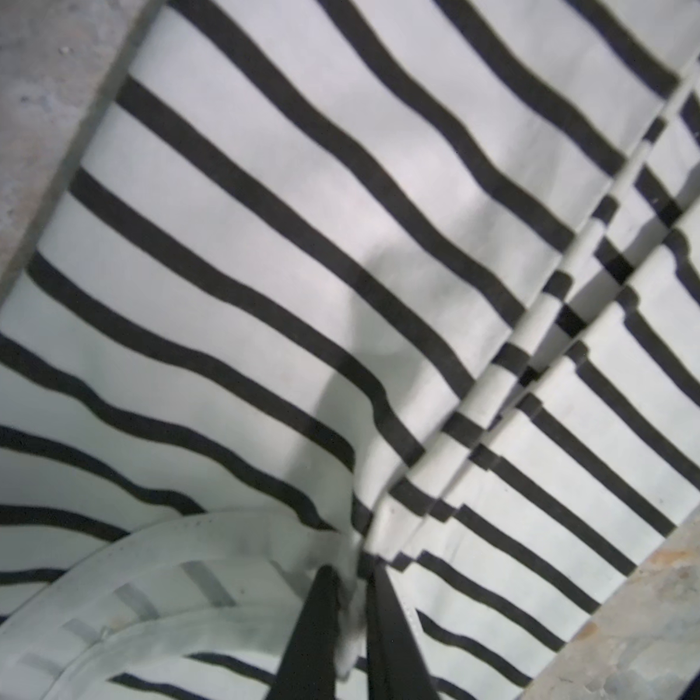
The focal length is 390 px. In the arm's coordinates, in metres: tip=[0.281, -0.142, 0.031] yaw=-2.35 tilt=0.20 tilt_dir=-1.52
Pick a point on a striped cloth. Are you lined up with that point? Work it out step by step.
Striped cloth: at (455, 263)
Going straight down, the gripper lands at: (335, 519)
Error right in the picture ≈ 0.028 m
Error up in the picture ≈ 0.068 m
Picture right, in the arm's axes = (cos(yaw), sin(yaw)) = (cos(-2.35), sin(-2.35)) = (-0.703, -0.711)
Picture up, in the arm's axes = (-sin(yaw), cos(yaw)) = (0.711, -0.703)
Move = error right · picture right + error up · picture up = 0.028 · (-0.703, -0.711) + 0.068 · (0.711, -0.703) = (0.029, -0.068) m
Goal = tip + move = (0.281, -0.142) + (0.029, -0.068) = (0.310, -0.210) m
Length of the move = √(0.029² + (-0.068)²) = 0.074 m
Lined up (within 0.02 m)? 0.074 ≥ 0.02, so no
